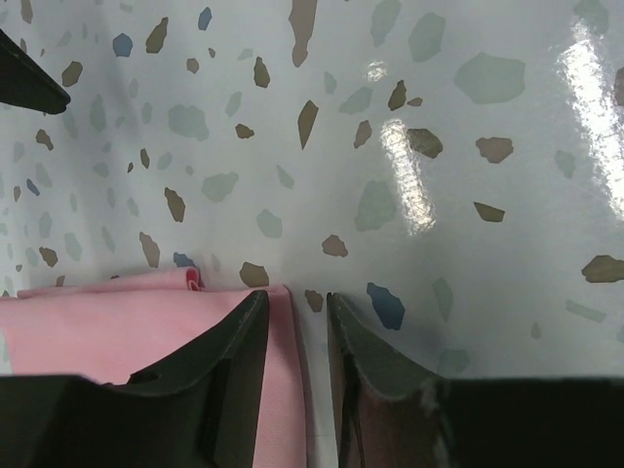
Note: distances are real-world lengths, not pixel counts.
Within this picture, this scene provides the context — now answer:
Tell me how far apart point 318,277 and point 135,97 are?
0.135 m

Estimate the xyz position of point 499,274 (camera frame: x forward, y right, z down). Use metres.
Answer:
(0.124, 0.059, 0.012)

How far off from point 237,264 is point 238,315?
0.061 metres

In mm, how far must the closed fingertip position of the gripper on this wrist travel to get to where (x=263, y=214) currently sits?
41

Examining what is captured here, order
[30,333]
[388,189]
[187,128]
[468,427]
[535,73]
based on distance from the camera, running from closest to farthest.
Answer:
[468,427]
[535,73]
[388,189]
[187,128]
[30,333]

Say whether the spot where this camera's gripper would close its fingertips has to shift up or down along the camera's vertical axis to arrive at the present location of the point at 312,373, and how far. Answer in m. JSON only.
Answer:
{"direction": "down", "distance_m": 0.033}

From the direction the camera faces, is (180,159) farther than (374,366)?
Yes

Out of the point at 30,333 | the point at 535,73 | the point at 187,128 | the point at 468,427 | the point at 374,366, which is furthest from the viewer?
the point at 30,333

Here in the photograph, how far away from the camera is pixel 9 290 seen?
26.9 centimetres

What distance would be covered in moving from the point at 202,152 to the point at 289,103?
50 millimetres

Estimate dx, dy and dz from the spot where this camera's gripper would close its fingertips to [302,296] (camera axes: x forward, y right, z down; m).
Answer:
(0.010, 0.002, 0.000)

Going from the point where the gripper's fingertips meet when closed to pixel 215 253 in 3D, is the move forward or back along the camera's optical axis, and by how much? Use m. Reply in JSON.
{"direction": "forward", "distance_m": 0.030}

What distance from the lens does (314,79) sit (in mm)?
148

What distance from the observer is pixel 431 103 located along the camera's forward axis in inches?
5.09

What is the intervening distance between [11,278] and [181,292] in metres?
0.180

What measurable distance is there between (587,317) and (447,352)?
1.74 inches

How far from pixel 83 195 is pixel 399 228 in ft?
0.616

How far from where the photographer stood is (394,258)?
13.9cm

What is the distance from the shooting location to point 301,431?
0.160 metres

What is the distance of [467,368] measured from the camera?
131 mm

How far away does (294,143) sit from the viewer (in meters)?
0.155

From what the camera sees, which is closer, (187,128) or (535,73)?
(535,73)

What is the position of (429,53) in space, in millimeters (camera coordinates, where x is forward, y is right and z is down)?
(128, 38, -62)

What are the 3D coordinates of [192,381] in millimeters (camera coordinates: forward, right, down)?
(68, -22, 26)

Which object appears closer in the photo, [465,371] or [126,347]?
[465,371]

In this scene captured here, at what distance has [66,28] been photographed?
0.216 m

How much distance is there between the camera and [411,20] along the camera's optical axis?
0.130 metres
